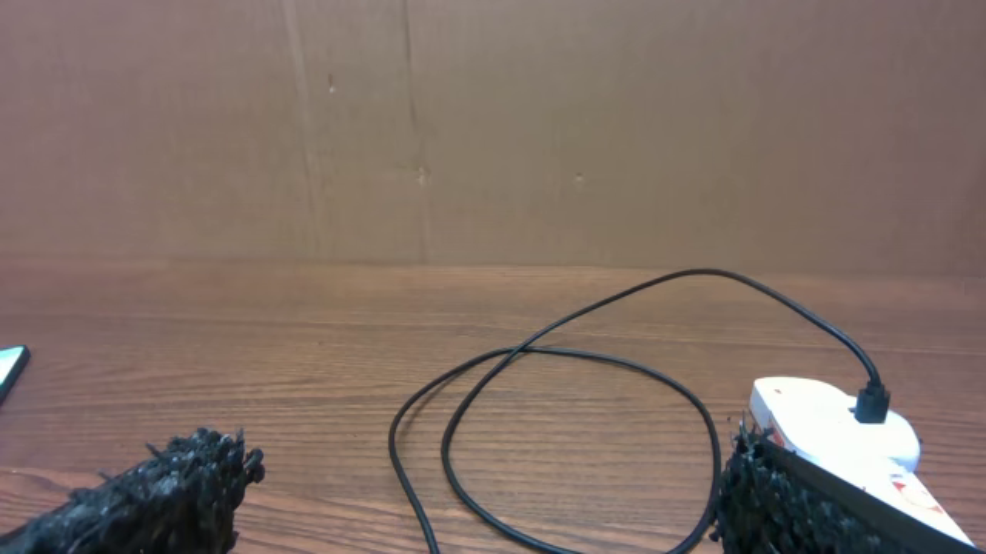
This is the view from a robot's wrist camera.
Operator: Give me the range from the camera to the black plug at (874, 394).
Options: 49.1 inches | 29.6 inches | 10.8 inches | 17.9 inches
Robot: 10.8 inches
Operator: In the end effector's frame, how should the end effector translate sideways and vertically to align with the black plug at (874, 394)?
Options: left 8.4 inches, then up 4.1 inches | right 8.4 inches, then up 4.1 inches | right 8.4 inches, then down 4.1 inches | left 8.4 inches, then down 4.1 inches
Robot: right 8.4 inches, then down 4.1 inches
